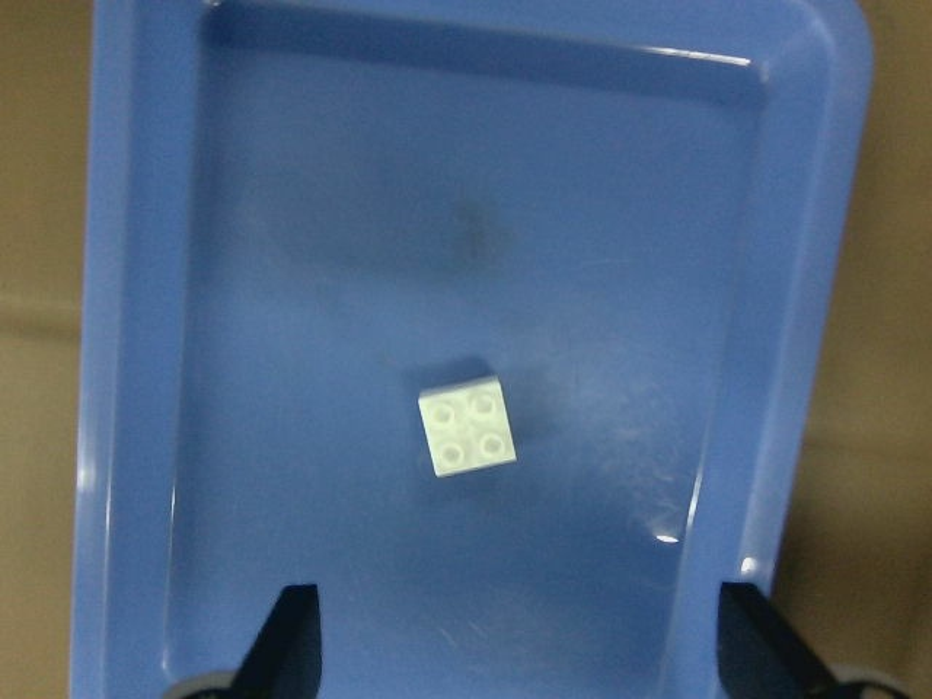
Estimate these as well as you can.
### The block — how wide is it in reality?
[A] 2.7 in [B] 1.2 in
[B] 1.2 in

